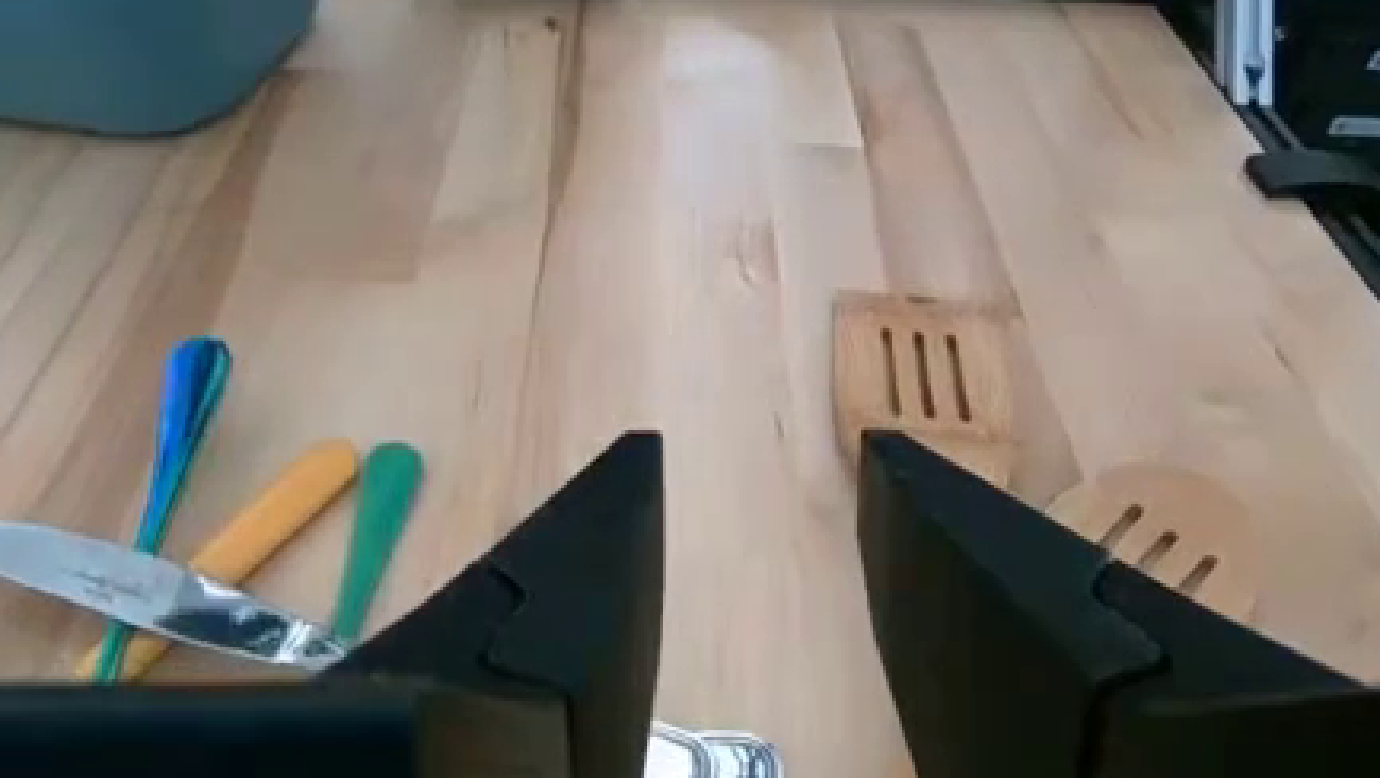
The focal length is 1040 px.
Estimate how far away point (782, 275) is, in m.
0.402
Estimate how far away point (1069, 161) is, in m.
0.476
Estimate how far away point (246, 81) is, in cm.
46.5
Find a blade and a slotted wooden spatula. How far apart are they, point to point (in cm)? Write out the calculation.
Blade: at (94, 572), depth: about 27.0 cm
Slotted wooden spatula: at (922, 381), depth: about 36.1 cm
Offset in the image plane: about 24.4 cm
Depth offset = 36.1 - 27.0 = 9.1 cm
Distance = sqrt(offset in the image plane^2 + depth offset^2) = sqrt(24.4^2 + 9.1^2) = 26.0 cm
